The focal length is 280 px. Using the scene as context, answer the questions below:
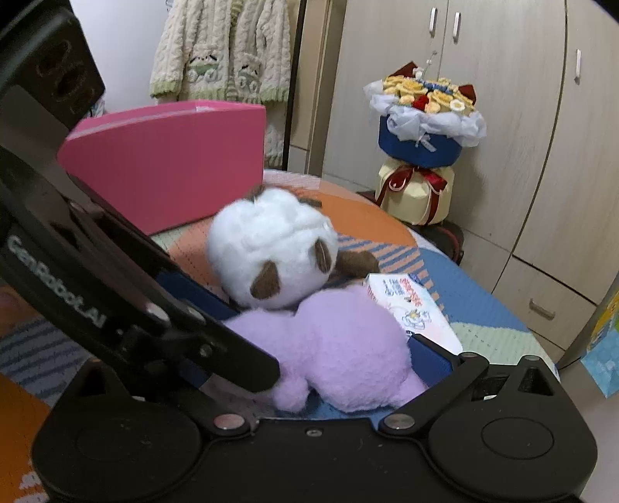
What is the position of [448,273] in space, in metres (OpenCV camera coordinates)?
(0.139, 0.000, 0.274)

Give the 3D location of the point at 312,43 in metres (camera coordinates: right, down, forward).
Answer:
(0.000, -0.928, 0.892)

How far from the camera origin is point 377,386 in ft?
0.407

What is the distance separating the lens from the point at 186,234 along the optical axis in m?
0.256

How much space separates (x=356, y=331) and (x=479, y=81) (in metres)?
0.797

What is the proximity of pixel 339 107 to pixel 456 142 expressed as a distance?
49.5 centimetres

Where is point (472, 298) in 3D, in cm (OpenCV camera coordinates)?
(15.2, 2.4, 24.5)

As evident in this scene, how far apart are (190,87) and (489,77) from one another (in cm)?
95.2

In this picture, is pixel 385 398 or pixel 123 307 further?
pixel 385 398

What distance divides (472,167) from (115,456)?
2.814 feet

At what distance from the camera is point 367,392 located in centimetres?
12.3

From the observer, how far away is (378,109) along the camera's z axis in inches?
20.24

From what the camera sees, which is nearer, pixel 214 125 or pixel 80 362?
pixel 80 362

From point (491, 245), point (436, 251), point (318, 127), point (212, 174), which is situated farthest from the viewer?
point (318, 127)

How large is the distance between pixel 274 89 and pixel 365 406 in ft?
3.724

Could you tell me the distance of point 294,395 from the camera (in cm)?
11.9

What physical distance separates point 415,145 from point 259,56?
804 millimetres

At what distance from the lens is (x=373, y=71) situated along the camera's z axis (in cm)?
72.0

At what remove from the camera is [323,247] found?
0.523 ft

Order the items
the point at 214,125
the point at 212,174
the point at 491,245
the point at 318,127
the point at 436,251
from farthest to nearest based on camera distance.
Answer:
1. the point at 318,127
2. the point at 491,245
3. the point at 436,251
4. the point at 212,174
5. the point at 214,125

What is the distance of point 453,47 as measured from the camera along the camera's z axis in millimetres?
535

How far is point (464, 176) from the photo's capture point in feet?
2.282

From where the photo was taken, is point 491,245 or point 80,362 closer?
point 80,362
